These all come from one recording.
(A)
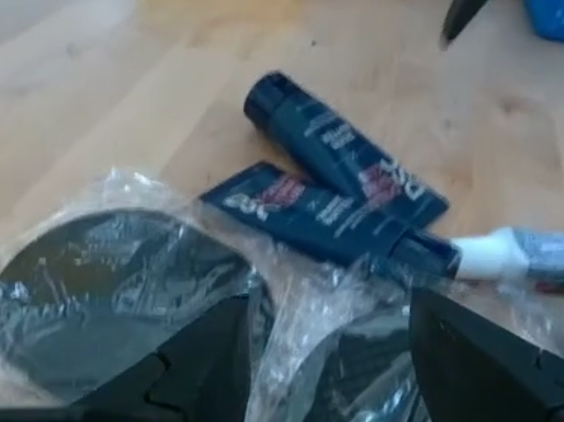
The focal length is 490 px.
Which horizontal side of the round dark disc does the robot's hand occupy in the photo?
right
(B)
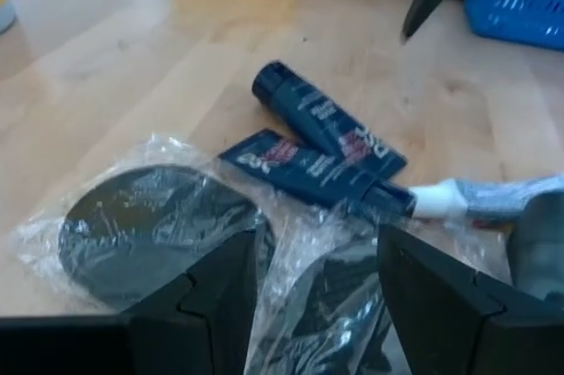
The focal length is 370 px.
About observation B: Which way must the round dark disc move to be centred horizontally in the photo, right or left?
right
